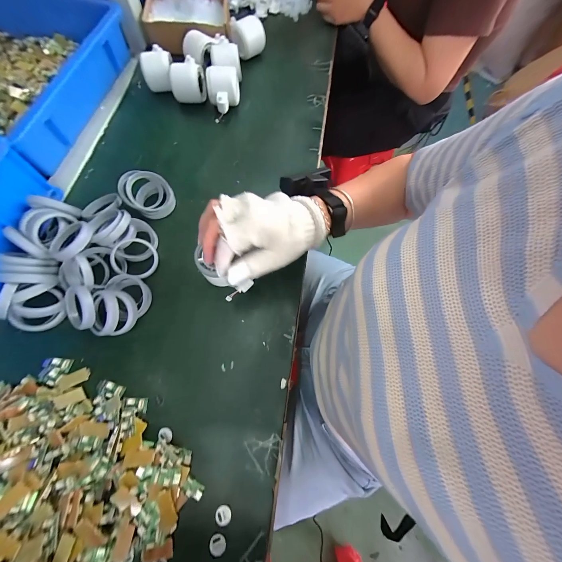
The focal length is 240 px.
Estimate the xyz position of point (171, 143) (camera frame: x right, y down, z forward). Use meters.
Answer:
(-0.207, -0.259, 0.449)

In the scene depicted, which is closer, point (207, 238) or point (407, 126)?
point (207, 238)

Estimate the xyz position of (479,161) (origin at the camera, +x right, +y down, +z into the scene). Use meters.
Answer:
(0.167, -0.101, 0.201)

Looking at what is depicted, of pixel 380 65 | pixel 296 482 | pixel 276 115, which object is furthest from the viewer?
pixel 380 65

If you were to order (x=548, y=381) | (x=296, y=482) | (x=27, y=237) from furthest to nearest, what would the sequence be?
(x=296, y=482) > (x=27, y=237) > (x=548, y=381)

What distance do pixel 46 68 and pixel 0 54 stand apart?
118 mm

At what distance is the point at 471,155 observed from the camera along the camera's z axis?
0.212 metres

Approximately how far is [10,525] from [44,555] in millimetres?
48

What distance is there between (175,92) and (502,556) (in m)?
0.708

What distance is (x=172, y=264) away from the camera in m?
0.368

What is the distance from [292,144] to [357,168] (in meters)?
0.598

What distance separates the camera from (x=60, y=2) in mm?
476

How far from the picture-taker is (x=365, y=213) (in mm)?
335

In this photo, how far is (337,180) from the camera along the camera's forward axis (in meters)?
0.970

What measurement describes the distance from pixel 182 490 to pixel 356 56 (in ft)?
3.000

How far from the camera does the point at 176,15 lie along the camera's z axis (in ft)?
1.781

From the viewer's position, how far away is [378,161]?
0.970 meters

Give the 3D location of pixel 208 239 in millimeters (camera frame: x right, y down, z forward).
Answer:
(-82, -47, 272)

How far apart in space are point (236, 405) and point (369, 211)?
0.315 meters

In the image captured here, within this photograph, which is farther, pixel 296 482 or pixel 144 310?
pixel 296 482

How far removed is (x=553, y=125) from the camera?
0.519 feet

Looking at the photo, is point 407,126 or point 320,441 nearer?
point 320,441

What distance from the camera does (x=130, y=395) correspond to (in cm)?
29.3
